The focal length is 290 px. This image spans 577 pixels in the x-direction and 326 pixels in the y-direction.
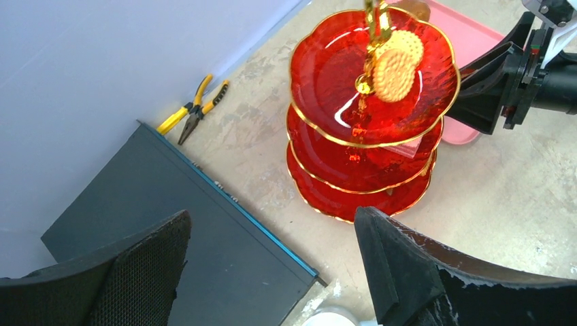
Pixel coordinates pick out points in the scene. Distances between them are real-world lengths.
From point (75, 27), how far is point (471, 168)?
629 millimetres

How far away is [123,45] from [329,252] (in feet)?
1.55

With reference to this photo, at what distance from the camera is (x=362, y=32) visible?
300 millimetres

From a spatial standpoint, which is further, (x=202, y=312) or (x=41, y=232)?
(x=41, y=232)

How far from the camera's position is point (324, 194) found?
1.585 ft

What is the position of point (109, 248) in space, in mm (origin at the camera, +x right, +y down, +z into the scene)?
(-59, 27, 93)

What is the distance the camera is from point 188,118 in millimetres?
596

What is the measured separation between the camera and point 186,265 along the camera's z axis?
0.47 metres

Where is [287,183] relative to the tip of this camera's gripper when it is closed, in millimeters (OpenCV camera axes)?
(-2, 7, 373)

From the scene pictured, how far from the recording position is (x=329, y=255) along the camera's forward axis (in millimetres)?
471

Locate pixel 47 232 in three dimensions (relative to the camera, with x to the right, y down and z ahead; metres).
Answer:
(-0.463, 0.126, 0.545)

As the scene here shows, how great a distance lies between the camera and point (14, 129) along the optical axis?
17.44 inches

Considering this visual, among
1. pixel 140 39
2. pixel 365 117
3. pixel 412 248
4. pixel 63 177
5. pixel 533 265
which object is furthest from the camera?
pixel 63 177

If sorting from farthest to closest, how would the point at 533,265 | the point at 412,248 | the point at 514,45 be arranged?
the point at 533,265 → the point at 514,45 → the point at 412,248

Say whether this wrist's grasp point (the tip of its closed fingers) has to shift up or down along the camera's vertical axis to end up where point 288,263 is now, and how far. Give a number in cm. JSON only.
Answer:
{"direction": "down", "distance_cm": 12.1}

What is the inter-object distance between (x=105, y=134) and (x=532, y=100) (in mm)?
650

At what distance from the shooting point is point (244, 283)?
1.449ft

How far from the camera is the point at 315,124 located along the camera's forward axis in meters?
0.27

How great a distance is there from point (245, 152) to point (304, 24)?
30.5 cm

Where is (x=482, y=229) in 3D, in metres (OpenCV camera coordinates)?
(0.285, 0.095, 0.435)

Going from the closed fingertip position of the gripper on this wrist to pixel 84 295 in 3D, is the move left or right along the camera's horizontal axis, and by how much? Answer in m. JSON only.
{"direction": "left", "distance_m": 0.042}

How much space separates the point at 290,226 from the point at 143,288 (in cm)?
40.6

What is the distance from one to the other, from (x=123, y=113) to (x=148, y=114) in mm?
48

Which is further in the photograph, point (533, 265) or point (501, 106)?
point (533, 265)

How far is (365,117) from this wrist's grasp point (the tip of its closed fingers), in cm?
16.5

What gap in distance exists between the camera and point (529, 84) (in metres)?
0.28

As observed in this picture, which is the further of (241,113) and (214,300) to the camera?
(241,113)
